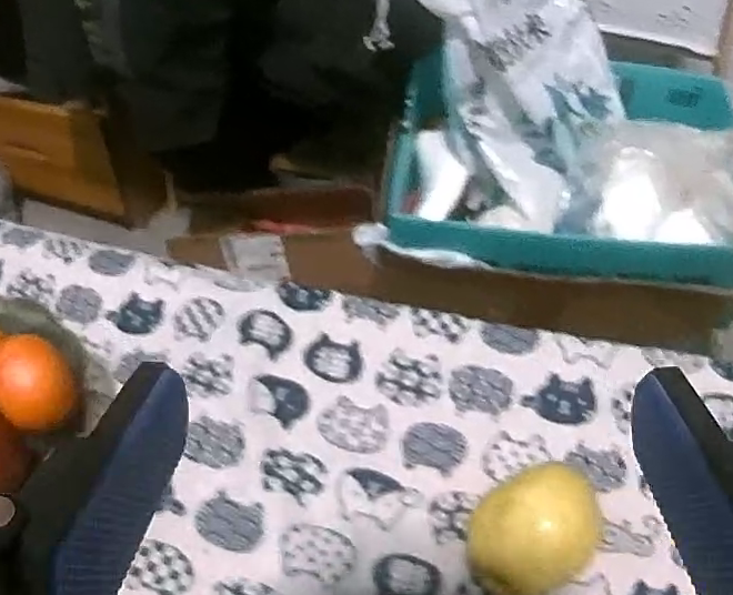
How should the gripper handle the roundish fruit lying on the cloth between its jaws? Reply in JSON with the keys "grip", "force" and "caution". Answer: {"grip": "close both jaws around the widest part of the fruit", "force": "gentle", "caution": "avoid bruising the skin or letting the fruit roll away"}
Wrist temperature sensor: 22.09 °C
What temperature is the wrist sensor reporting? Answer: The wrist sensor is reporting 22.09 °C.
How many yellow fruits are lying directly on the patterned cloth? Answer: There is one yellow fruit on the cloth.
Depth-wise, how much farther is the white bag at (x=508, y=14) than the yellow pear at (x=535, y=531)? In millimeters, please. Format: JSON Answer: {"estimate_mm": 249}
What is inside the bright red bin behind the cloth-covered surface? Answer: The bin there is teal rather than red, and it holds plastic bags and some white items.
Camera distance of the spot at (x=482, y=363)? In millimeters, please. Format: JSON Answer: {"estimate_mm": 434}
